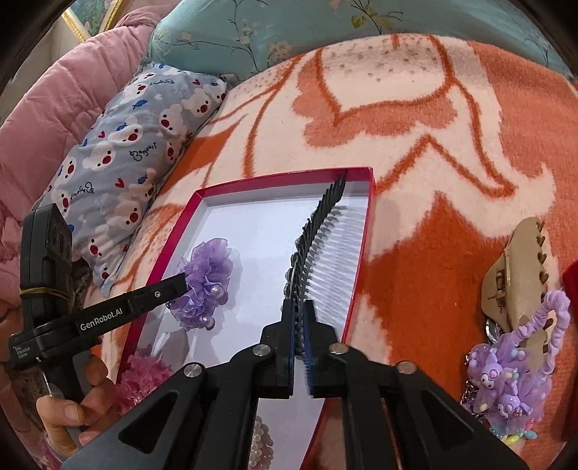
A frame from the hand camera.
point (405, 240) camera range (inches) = 5.8
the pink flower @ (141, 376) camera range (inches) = 5.7
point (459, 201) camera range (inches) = 5.6
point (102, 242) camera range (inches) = 11.8
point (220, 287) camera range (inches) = 7.1
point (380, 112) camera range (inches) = 8.3
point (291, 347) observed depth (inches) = 3.3
